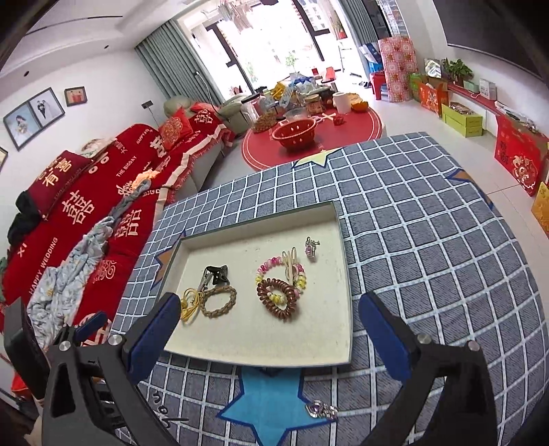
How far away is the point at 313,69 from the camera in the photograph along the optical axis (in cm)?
122.3

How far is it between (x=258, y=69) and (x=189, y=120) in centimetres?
276.6

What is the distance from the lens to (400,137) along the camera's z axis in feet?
1.202

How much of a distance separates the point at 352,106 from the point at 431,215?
2.655ft

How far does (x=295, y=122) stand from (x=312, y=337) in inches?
32.66

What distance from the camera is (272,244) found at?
320mm

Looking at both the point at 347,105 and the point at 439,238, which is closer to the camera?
the point at 439,238

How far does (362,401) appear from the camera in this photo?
0.456ft

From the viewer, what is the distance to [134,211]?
106.5cm

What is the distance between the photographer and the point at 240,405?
181 mm

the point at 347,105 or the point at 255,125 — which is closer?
the point at 347,105

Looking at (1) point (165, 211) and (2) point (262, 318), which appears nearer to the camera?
(2) point (262, 318)

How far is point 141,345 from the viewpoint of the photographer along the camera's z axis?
64mm

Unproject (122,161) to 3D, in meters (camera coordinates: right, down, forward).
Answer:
(-1.339, -0.667, 1.508)

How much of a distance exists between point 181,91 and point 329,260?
141.03 inches

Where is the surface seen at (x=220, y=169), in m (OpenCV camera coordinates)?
(-0.502, -0.668, 2.074)

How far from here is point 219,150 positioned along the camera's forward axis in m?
2.121

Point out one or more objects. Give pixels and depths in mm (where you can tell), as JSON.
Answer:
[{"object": "round red table", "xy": [349, 132], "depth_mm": 699}, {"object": "small purple brooch", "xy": [321, 410], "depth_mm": 148}, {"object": "pastel bead bracelet", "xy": [279, 271]}, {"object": "small pink charm", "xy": [311, 248], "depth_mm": 271}, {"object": "yellow hair tie", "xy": [190, 304]}, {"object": "braided brown band", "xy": [219, 301]}]
